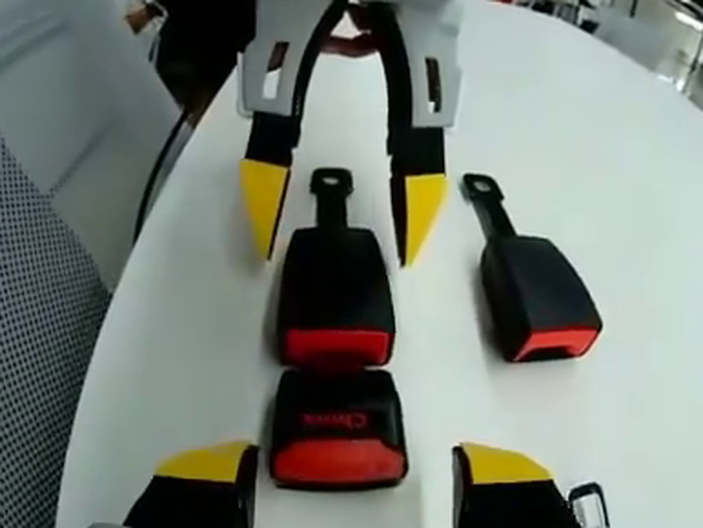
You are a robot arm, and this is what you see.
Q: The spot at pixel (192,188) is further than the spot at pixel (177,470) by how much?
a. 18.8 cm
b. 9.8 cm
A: a
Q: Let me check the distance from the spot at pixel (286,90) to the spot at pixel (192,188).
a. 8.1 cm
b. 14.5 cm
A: b
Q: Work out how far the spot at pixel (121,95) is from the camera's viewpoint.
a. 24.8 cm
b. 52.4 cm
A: a
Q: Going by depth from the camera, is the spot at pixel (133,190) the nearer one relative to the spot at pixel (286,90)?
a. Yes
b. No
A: b
